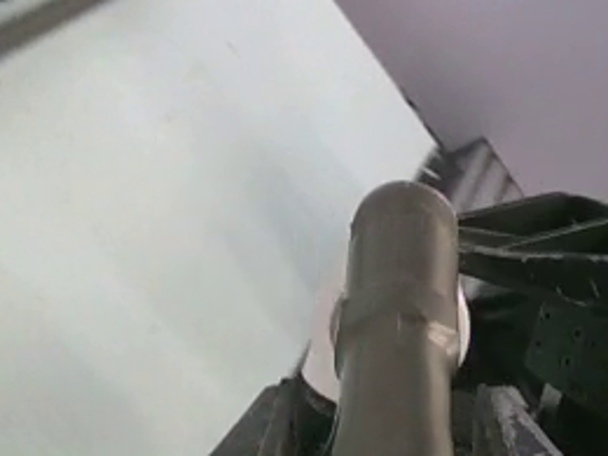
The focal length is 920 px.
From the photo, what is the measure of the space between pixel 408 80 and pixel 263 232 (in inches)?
13.12

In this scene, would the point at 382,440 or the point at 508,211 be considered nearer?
the point at 382,440

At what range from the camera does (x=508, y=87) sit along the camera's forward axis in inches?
33.25

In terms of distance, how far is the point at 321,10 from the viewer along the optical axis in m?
0.773

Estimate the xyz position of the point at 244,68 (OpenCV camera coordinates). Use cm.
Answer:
(-4.0, -11.1, 66.0)

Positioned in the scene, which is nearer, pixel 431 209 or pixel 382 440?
pixel 382 440

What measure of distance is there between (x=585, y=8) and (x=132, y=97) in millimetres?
420

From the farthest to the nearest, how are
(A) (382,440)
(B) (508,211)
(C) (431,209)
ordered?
(B) (508,211) → (C) (431,209) → (A) (382,440)

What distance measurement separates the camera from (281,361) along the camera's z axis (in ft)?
1.842

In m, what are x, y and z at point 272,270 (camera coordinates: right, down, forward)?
(-0.019, 0.027, 0.589)

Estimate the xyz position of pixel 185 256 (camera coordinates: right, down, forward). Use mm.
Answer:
(-67, 17, 541)

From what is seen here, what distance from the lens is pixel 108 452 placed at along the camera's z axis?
0.447 m

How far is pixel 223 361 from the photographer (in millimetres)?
526

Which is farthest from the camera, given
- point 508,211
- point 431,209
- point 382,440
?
point 508,211

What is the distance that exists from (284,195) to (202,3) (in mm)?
146

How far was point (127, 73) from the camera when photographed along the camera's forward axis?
22.49 inches

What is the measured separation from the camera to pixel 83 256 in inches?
19.22

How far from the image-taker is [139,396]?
47.4 centimetres

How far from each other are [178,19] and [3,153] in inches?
7.58

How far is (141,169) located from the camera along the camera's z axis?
0.545m

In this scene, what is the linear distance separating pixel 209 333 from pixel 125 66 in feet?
0.562

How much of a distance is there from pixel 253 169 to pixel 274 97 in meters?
0.078
